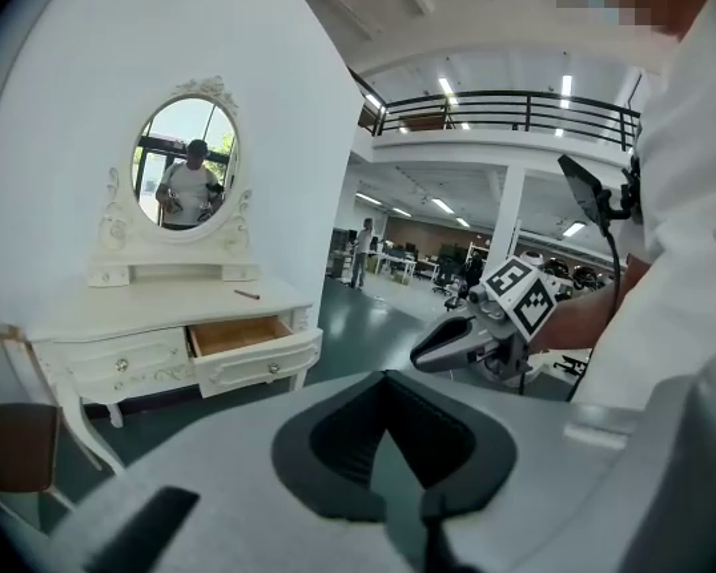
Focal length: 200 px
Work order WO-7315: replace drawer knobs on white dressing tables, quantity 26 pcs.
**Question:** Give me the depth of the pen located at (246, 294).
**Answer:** roughly 74.4 centimeters

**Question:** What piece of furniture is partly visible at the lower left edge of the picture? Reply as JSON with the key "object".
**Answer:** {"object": "chair"}

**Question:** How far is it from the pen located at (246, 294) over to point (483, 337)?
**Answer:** roughly 79.2 centimeters

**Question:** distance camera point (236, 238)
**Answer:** roughly 88.4 centimeters

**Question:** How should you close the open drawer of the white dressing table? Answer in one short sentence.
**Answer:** Push its front gently and evenly until it slides fully shut.

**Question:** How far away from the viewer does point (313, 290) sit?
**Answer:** roughly 140.0 centimeters

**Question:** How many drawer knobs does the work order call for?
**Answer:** 26 pcs

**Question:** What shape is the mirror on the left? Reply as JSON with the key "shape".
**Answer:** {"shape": "oval"}

